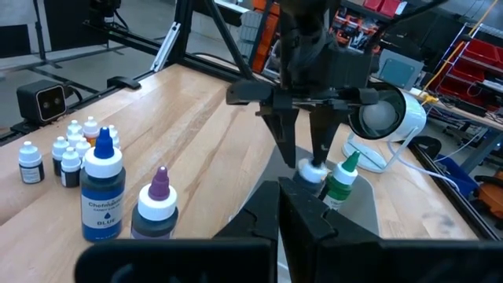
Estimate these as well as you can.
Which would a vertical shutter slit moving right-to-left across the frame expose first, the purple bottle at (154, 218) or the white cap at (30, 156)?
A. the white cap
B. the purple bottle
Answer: B
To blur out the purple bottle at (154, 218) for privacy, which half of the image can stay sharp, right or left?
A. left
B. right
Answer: B
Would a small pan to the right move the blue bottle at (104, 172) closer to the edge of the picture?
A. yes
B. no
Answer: A
